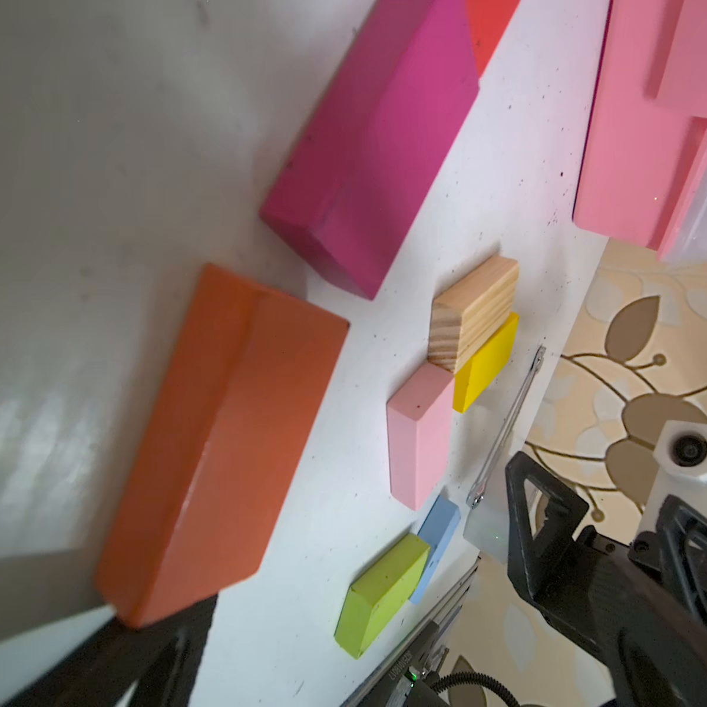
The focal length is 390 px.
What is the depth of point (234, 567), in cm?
8.1
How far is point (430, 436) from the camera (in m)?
0.161
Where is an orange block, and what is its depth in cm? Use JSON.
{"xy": [257, 352], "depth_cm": 6.7}
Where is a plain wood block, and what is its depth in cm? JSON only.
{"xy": [473, 305], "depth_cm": 15.5}
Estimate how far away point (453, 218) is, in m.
0.145
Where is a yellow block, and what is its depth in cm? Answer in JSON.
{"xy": [481, 369], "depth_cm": 19.1}
